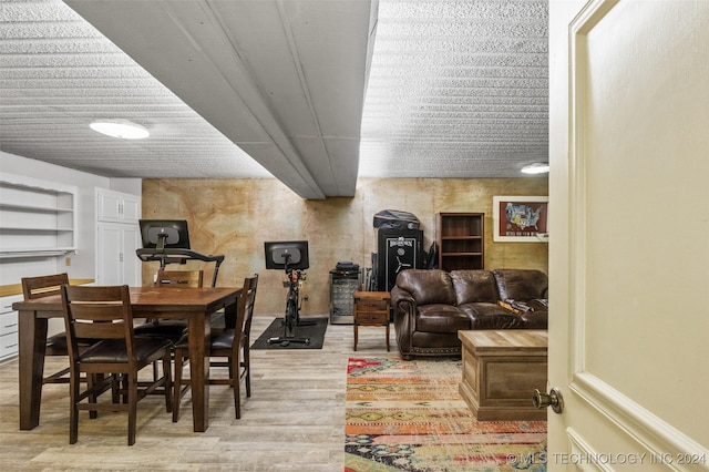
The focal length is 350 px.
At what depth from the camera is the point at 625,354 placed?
0.62m

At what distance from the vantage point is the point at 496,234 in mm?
6066

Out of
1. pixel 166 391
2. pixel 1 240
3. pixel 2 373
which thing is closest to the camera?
pixel 166 391

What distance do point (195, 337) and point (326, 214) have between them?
3908 millimetres

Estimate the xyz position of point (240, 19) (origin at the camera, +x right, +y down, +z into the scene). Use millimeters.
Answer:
(-417, -796, 1297)

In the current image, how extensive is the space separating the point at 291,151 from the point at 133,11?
6.54 feet

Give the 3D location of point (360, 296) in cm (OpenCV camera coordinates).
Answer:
(7, 72, 422)

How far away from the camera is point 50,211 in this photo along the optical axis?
488 centimetres

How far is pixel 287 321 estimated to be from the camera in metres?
4.75

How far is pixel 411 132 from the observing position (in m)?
3.56

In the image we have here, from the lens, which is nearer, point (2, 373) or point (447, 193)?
point (2, 373)

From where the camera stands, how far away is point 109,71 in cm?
238

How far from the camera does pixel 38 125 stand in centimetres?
342

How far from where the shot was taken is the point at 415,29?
189 cm

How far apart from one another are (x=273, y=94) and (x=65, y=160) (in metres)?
4.41

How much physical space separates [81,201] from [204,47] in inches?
191

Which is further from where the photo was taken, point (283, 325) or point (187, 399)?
point (283, 325)

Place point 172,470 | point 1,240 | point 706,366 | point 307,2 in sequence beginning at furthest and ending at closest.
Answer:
point 1,240 > point 172,470 > point 307,2 > point 706,366

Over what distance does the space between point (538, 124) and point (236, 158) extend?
360 centimetres

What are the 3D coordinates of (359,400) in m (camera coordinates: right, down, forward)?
(0.04, 1.34, 2.88)

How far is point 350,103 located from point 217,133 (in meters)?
2.10

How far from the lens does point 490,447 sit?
88.1 inches

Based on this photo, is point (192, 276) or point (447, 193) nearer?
point (192, 276)
